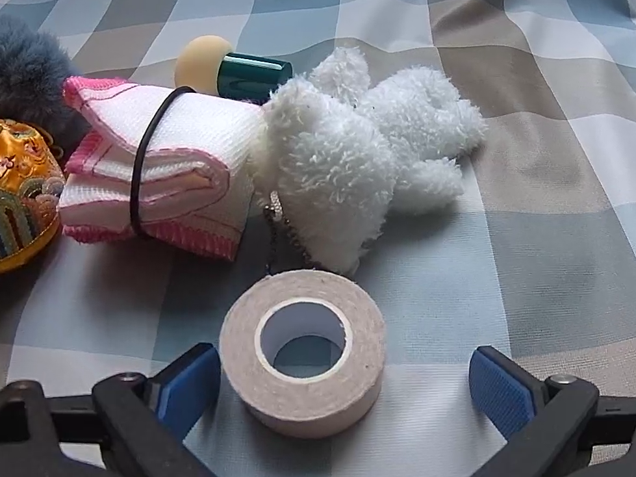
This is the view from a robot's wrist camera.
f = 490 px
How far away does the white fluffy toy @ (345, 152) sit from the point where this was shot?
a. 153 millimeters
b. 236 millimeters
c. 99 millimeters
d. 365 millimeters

a.

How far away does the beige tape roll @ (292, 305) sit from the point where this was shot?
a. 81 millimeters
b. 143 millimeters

b.

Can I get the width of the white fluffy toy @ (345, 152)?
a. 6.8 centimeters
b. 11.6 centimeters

a.

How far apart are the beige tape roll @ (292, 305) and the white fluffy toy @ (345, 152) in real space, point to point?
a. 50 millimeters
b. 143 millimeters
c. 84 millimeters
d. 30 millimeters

a.

